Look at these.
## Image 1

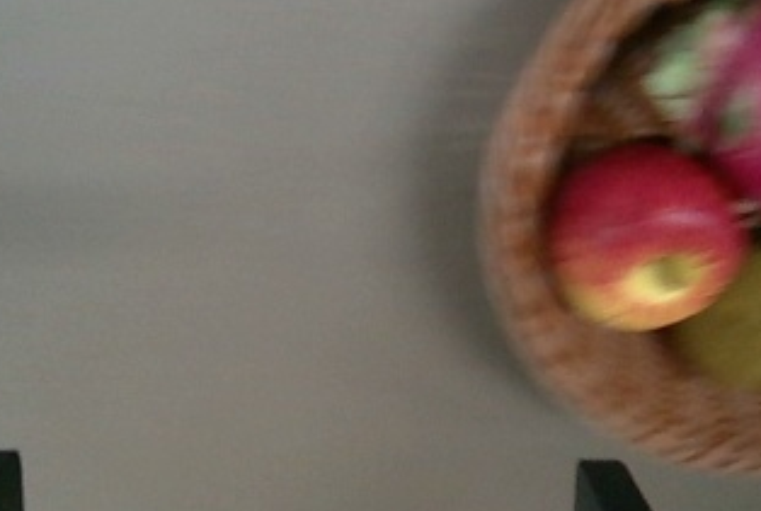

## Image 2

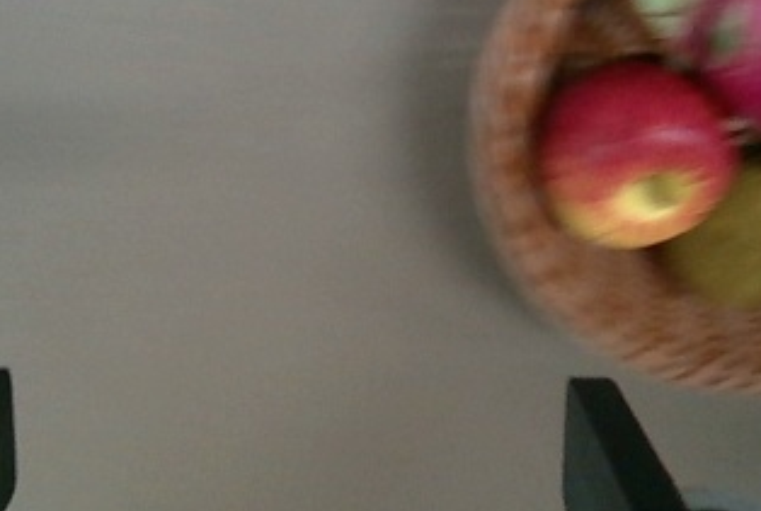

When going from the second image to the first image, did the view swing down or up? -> up
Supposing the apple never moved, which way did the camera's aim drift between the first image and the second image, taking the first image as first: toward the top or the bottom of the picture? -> the bottom
